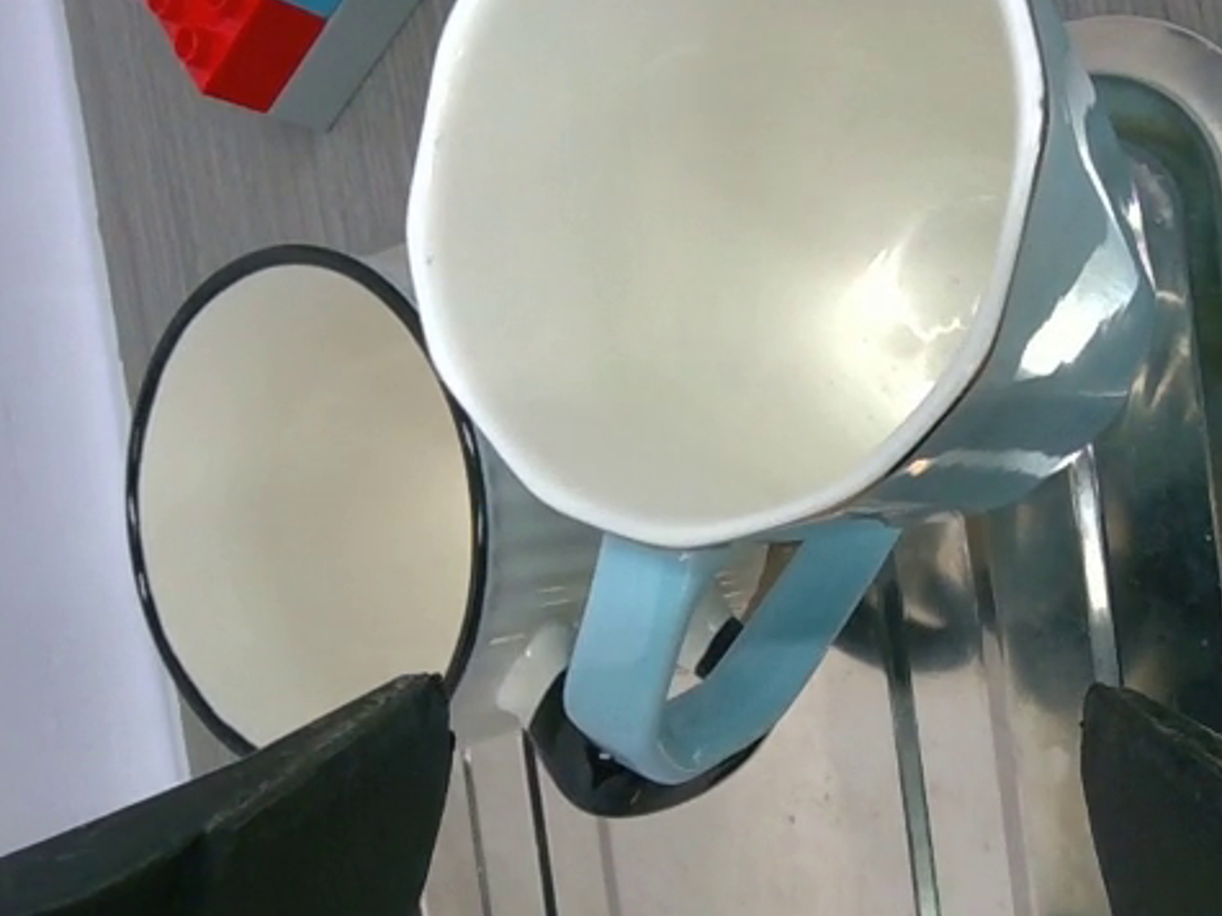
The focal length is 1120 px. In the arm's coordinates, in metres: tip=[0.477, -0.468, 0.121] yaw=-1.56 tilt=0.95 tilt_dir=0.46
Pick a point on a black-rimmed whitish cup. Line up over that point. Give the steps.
Black-rimmed whitish cup: pixel (297, 518)
Spot straight below the gripper: (996, 641)
Error right in the image ≈ -0.102 m
Error up in the image ≈ 0.025 m
Image right, in the arm's axes = (cos(yaw), sin(yaw)) = (cos(-1.56), sin(-1.56)) = (0.011, -1.000)
Image up, in the arm's axes = (-sin(yaw), cos(yaw)) = (1.000, 0.011)
Move = error right * image right + error up * image up = -0.102 * (0.011, -1.000) + 0.025 * (1.000, 0.011) = (0.024, 0.102) m
Target = tip + move = (0.477, -0.468) + (0.024, 0.102) = (0.501, -0.366) m
Length of the move = sqrt(0.024^2 + 0.102^2) = 0.105 m
Lined up already (within 0.02 m)? 0.105 >= 0.02, so no
